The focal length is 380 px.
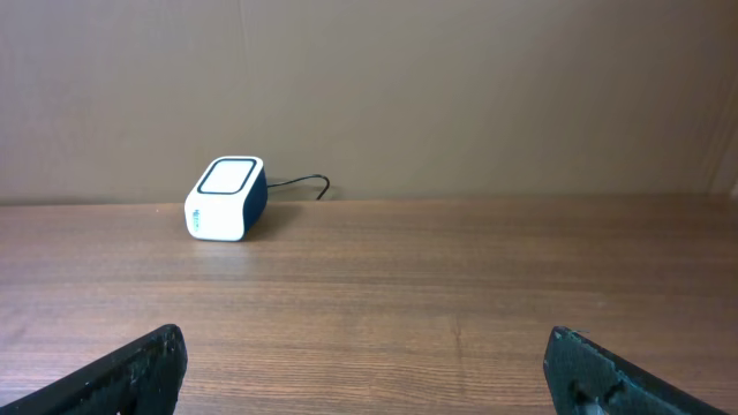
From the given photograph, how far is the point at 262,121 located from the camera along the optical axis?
60.8 cm

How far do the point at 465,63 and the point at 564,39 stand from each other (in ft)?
0.459

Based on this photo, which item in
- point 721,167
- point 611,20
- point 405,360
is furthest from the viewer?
point 721,167

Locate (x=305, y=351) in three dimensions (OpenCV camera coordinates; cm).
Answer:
(-5.5, 13.2, 33.9)

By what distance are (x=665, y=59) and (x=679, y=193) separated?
0.221 meters

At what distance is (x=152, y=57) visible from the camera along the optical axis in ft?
1.887

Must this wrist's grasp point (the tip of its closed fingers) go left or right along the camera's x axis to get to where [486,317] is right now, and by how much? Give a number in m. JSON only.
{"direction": "right", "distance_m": 0.119}

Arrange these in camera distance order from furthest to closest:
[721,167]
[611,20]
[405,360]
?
[721,167] > [611,20] > [405,360]

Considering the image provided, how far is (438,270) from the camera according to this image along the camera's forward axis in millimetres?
445

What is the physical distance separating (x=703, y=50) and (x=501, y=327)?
0.509m

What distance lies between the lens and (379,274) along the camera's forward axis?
0.441m

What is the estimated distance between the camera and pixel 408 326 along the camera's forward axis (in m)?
0.361

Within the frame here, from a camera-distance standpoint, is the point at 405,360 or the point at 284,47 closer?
the point at 405,360

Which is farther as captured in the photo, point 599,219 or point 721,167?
point 721,167

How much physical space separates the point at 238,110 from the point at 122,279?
0.301m

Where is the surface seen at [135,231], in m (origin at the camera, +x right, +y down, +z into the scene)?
(-0.356, 0.039, 0.576)

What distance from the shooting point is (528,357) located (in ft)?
1.050

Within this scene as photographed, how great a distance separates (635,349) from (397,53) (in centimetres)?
45.7

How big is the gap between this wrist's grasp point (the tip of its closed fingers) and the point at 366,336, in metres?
0.272

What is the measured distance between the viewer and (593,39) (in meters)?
0.524

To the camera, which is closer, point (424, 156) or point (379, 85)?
point (379, 85)

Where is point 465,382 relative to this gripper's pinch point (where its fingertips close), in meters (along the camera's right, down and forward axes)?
(0.081, 0.108, 0.206)

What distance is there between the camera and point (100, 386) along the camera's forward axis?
66 millimetres

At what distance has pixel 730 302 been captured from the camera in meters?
0.372

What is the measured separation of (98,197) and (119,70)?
0.248 metres

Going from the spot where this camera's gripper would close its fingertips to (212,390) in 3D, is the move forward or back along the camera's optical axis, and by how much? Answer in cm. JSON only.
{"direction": "forward", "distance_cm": 21.0}

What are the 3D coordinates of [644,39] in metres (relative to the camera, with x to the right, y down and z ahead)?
(0.391, -0.234, 0.519)
